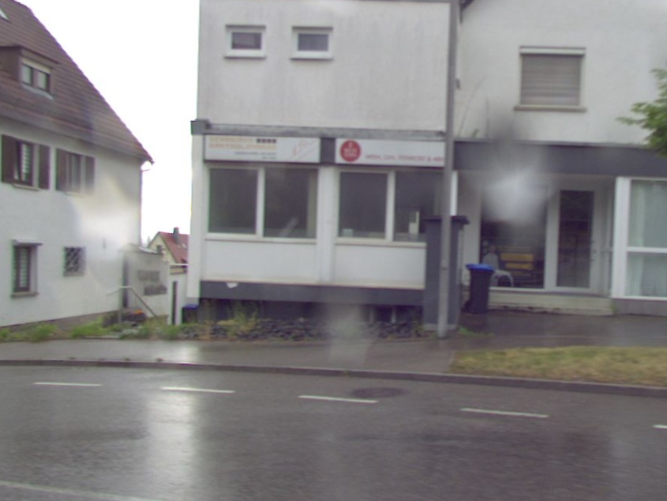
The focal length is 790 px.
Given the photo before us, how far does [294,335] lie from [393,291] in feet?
9.63

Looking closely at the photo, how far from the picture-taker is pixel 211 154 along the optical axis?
16.7 m

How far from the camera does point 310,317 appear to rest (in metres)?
16.7

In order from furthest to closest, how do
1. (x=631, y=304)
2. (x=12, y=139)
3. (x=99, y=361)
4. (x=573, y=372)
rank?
1. (x=12, y=139)
2. (x=631, y=304)
3. (x=99, y=361)
4. (x=573, y=372)

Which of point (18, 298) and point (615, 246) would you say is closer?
point (615, 246)

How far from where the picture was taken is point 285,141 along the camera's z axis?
16.4m

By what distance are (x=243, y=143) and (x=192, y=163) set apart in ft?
4.01

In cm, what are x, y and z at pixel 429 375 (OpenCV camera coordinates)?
(124, 155, 993)

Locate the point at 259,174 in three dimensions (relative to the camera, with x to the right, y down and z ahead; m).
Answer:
(-1.51, -1.53, 16.76)

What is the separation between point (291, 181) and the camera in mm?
16637

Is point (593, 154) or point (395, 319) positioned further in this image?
point (395, 319)

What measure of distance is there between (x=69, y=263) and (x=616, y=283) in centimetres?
1844

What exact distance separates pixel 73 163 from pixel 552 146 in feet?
60.0

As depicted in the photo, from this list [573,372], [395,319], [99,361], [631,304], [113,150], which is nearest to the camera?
[573,372]

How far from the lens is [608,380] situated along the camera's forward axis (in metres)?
8.83

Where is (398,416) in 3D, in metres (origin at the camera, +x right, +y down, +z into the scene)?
(1.33, 3.29, 15.87)

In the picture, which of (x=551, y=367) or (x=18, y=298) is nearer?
(x=551, y=367)

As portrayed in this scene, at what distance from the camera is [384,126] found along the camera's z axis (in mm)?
16507

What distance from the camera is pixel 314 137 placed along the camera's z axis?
1644 centimetres

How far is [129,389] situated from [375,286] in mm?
6990

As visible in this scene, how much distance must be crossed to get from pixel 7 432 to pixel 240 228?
11.3 metres

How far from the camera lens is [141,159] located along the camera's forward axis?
31748mm

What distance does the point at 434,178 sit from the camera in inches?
635
